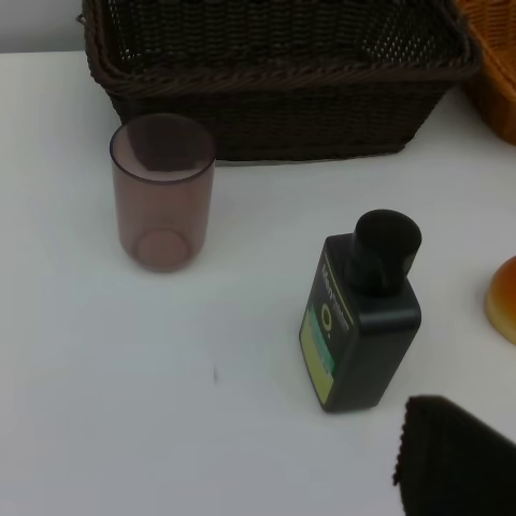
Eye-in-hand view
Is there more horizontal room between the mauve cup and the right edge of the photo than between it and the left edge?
Yes

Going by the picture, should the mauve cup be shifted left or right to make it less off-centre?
Right

